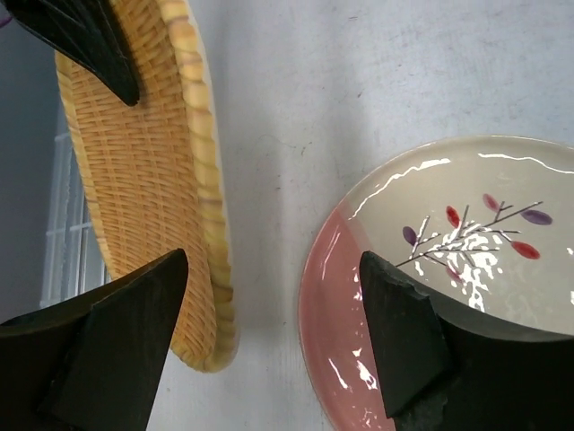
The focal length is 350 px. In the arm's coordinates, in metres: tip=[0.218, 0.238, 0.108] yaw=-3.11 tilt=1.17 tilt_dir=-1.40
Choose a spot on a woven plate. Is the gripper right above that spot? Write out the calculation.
Woven plate: at (148, 156)
Where the gripper would land: (318, 278)
Gap right in the picture ~ -0.080 m
Gap up in the picture ~ 0.063 m
Picture right, in the arm's axes = (cos(yaw), sin(yaw)) = (cos(-3.11), sin(-3.11)) = (-1.000, -0.032)
Picture up, in the arm's axes = (-sin(yaw), cos(yaw)) = (0.032, -1.000)
Move = gap right * picture right + gap up * picture up = -0.080 * (-1.000, -0.032) + 0.063 * (0.032, -1.000) = (0.082, -0.060) m
Target = tip + move = (0.218, 0.238) + (0.082, -0.060) = (0.300, 0.178) m
Length of the move = sqrt(0.082**2 + (-0.060)**2) = 0.102 m
Lined up (within 0.02 m)? 0.102 >= 0.02, so no
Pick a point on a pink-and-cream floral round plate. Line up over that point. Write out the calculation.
Pink-and-cream floral round plate: at (471, 215)
Where the gripper would land: (318, 278)
Gap right in the picture ~ 0.094 m
Gap up in the picture ~ 0.035 m
Picture right, in the arm's axes = (cos(yaw), sin(yaw)) = (cos(-3.11), sin(-3.11)) = (-1.000, -0.032)
Picture up, in the arm's axes = (-sin(yaw), cos(yaw)) = (0.032, -1.000)
Move = gap right * picture right + gap up * picture up = 0.094 * (-1.000, -0.032) + 0.035 * (0.032, -1.000) = (-0.093, -0.038) m
Target = tip + move = (0.218, 0.238) + (-0.093, -0.038) = (0.125, 0.200) m
Length of the move = sqrt((-0.093)**2 + (-0.038)**2) = 0.100 m
Lined up before moving (within 0.02 m)? 0.100 >= 0.02, so no
